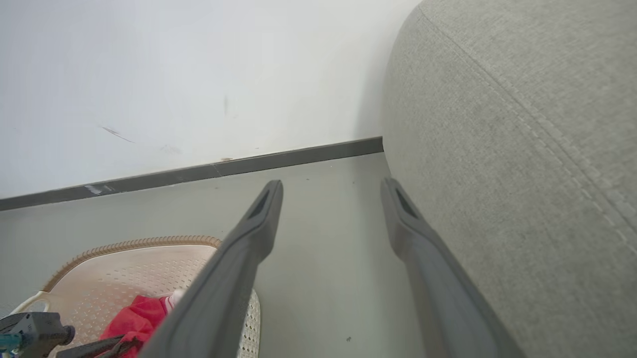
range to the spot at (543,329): 109 millimetres
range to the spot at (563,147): 111 millimetres
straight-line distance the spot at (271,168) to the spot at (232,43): 291 millimetres
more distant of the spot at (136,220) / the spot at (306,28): The spot at (136,220)
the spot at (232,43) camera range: 379 millimetres
